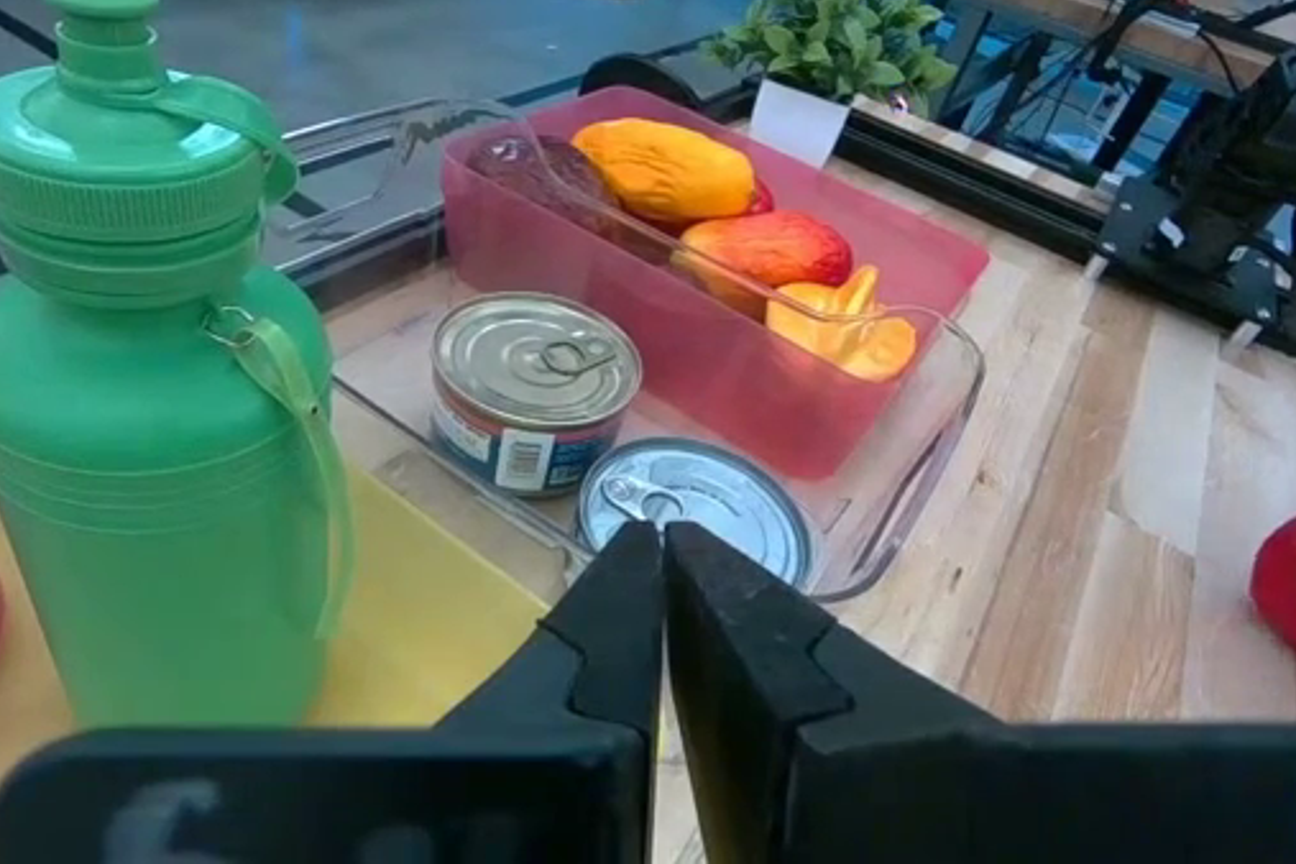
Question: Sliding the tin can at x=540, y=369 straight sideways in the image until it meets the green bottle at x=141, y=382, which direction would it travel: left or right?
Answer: left

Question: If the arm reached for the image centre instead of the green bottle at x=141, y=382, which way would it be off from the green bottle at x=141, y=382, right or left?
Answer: right

